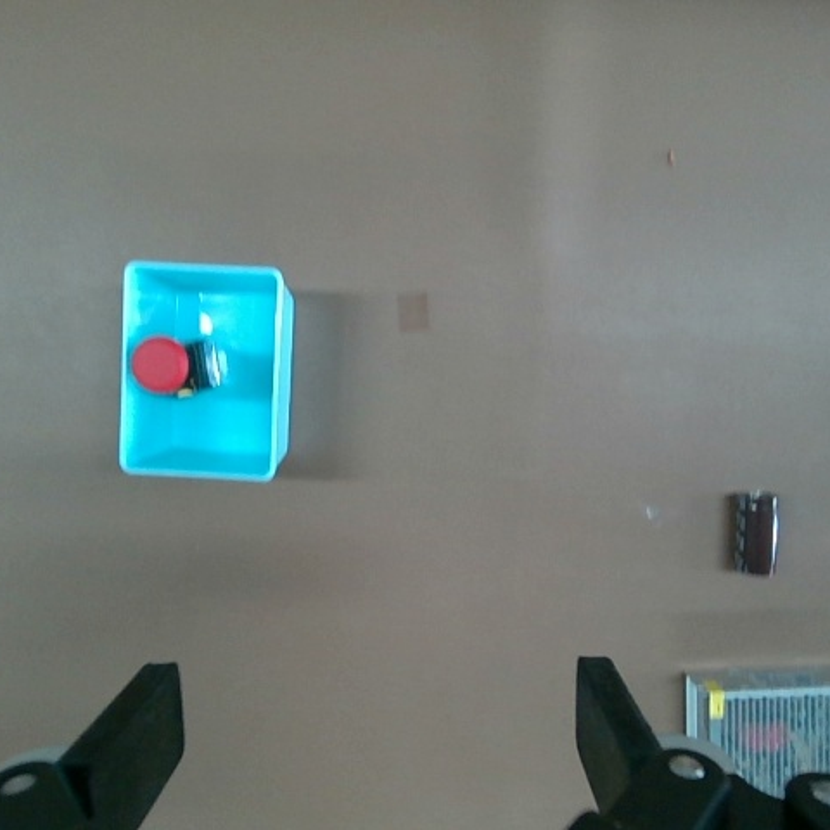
Input: if the hand moves 28 inches straight ahead, does it still fall short of the red cap seen at (161, 358)
A) Yes
B) No
Output: B)
Input: How much should the hand move in the plane at right angles to the fingers to point right at the red cap seen at (161, 358)?
A) 7 inches to the right, 3 inches down
B) 7 inches to the left, 3 inches up
C) 7 inches to the right, 3 inches up
D) 7 inches to the left, 3 inches down
Output: B)
